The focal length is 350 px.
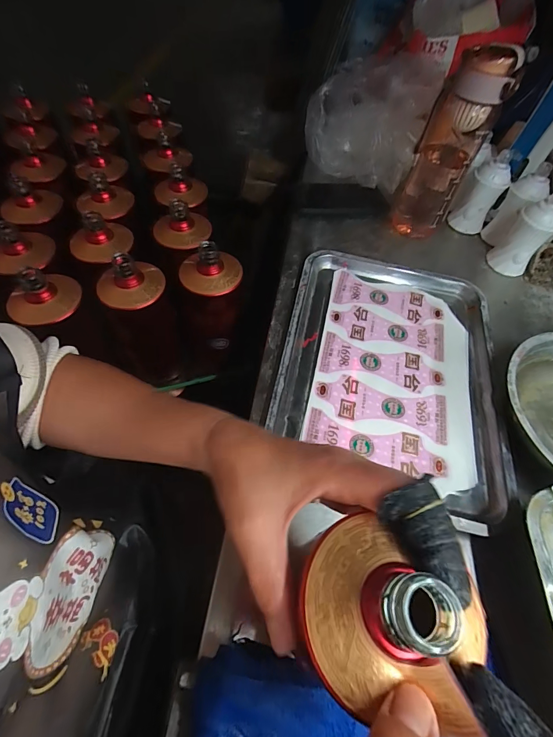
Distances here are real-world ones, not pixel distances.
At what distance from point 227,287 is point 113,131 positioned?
467mm

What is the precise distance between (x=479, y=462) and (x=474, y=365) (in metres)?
0.12

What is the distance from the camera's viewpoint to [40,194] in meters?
0.53

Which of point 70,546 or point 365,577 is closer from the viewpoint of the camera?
point 365,577

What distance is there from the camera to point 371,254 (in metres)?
0.55

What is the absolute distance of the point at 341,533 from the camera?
0.17m

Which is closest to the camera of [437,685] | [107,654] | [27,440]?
[437,685]

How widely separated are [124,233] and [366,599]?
51.2 centimetres

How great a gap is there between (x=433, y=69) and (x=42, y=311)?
829 millimetres

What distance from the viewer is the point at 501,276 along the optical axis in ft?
1.83

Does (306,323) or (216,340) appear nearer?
(306,323)

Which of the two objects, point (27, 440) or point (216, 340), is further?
point (216, 340)

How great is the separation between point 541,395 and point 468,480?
161 millimetres

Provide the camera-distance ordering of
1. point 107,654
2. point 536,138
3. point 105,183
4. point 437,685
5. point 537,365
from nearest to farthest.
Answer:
point 437,685, point 107,654, point 537,365, point 105,183, point 536,138

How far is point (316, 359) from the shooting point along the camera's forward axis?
429mm

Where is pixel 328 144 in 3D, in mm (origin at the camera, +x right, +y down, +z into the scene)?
(100, -428, 673)

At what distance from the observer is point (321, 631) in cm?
14.8

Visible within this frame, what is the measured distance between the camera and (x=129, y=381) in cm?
29.9

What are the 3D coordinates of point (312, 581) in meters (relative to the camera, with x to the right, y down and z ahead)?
(0.016, 0.096, 0.158)

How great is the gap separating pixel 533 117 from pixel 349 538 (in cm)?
82.2

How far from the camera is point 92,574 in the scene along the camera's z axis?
0.816ft

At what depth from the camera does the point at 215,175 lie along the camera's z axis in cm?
83.6

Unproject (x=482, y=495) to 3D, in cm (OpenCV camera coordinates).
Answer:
(20.9, 12.8, 35.7)
